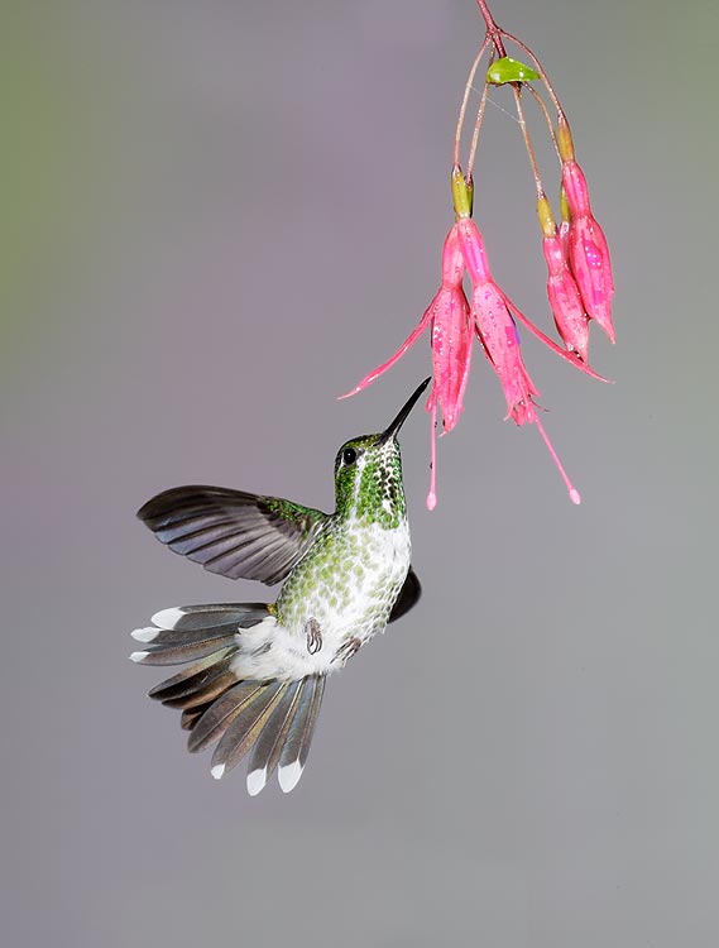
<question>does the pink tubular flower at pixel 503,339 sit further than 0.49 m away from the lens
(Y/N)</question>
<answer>N.</answer>
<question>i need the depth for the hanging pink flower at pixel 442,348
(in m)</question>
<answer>0.313 m.</answer>
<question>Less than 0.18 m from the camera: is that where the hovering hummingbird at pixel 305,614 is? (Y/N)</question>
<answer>N.</answer>
